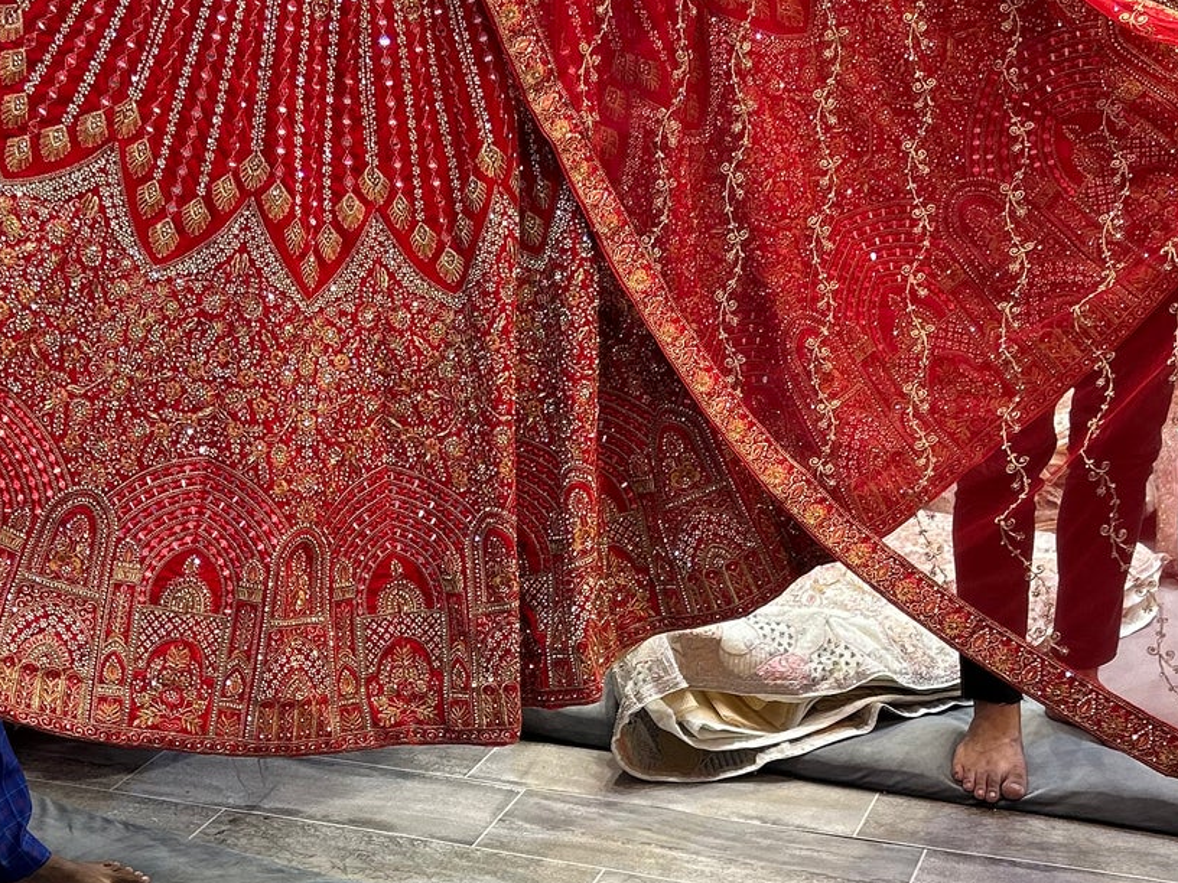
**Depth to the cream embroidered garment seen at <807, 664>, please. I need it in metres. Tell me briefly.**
That's 3.24 m.

